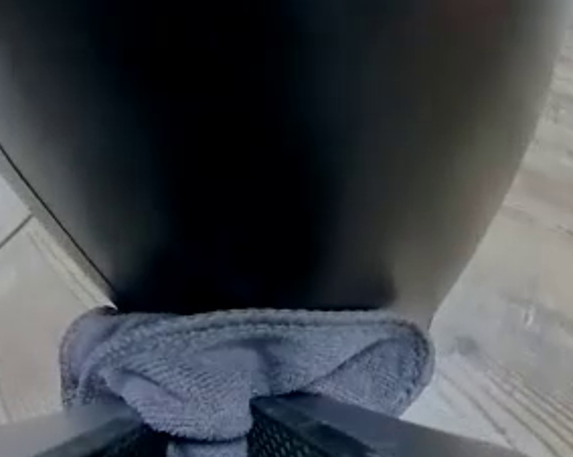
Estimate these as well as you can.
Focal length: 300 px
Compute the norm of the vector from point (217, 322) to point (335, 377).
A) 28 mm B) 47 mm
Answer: B) 47 mm
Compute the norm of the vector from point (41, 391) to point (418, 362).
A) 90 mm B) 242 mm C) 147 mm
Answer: B) 242 mm
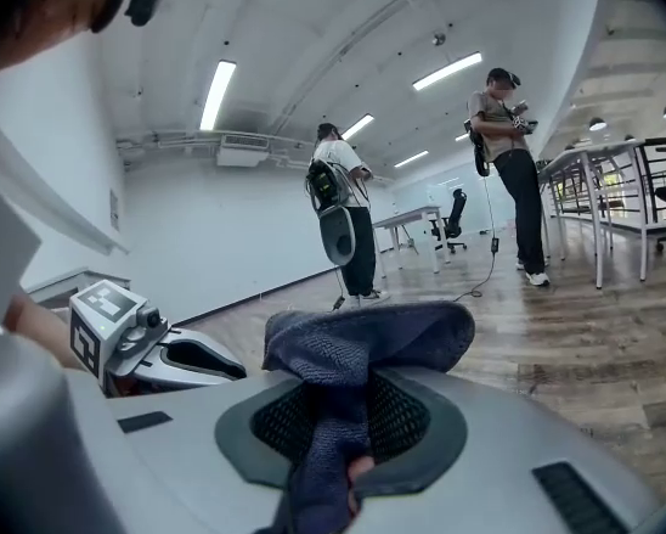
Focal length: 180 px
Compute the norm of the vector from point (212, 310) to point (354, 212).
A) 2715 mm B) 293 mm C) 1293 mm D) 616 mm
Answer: A) 2715 mm
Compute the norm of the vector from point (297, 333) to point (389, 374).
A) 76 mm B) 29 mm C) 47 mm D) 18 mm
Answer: C) 47 mm
